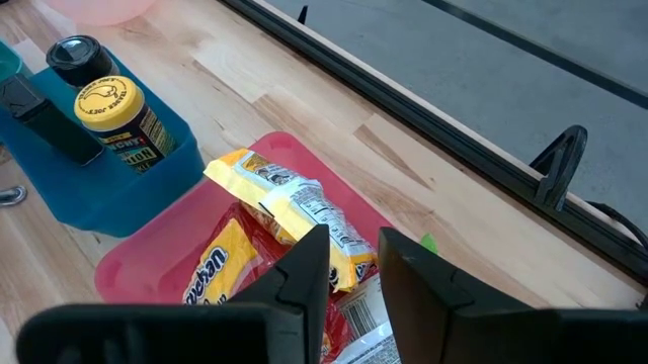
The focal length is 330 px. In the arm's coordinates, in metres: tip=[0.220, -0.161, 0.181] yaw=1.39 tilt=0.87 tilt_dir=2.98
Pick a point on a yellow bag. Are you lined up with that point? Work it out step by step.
Yellow bag: pixel (287, 197)
Going straight down, the gripper lands at: (348, 292)
Offset right in the image ≈ -0.035 m
Offset up in the image ≈ 0.054 m
Image right, in the arm's axes = (cos(yaw), sin(yaw)) = (cos(1.39), sin(1.39)) = (0.180, 0.984)
Image up, in the arm's axes = (-sin(yaw), cos(yaw)) = (-0.984, 0.180)
Move = offset right · image right + offset up · image up = -0.035 · (0.180, 0.984) + 0.054 · (-0.984, 0.180) = (-0.059, -0.025) m
Goal = tip + move = (0.220, -0.161) + (-0.059, -0.025) = (0.161, -0.186) m
Distance to move = √((-0.059)² + (-0.025)²) = 0.064 m
Lined up (within 0.02 m)? 0.064 ≥ 0.02, so no
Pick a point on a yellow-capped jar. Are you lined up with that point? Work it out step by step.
Yellow-capped jar: pixel (113, 111)
Going straight down, the gripper lands at: (348, 292)
Offset right in the image ≈ -0.173 m
Offset up in the image ≈ 0.133 m
Image right, in the arm's axes = (cos(yaw), sin(yaw)) = (cos(1.39), sin(1.39)) = (0.180, 0.984)
Image up, in the arm's axes = (-sin(yaw), cos(yaw)) = (-0.984, 0.180)
Move = offset right · image right + offset up · image up = -0.173 · (0.180, 0.984) + 0.133 · (-0.984, 0.180) = (-0.162, -0.146) m
Goal = tip + move = (0.220, -0.161) + (-0.162, -0.146) = (0.058, -0.307) m
Distance to move = √((-0.162)² + (-0.146)²) = 0.218 m
Lined up (within 0.02 m)? 0.218 ≥ 0.02, so no
